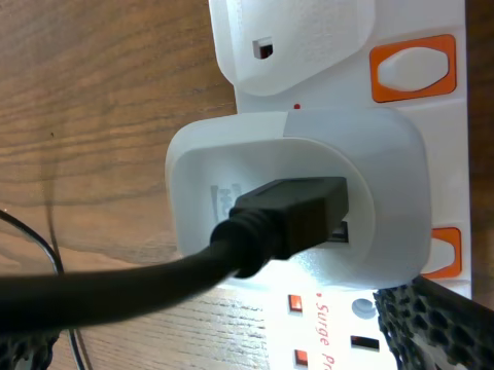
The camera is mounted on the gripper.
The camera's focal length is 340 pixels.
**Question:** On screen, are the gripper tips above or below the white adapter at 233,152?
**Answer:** In the photo, the gripper tips are below the white adapter at 233,152.

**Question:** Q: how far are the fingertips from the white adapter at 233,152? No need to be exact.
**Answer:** It's 4 cm.

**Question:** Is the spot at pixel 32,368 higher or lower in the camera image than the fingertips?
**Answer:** In the camera image, the spot at pixel 32,368 appears lower than the fingertips.

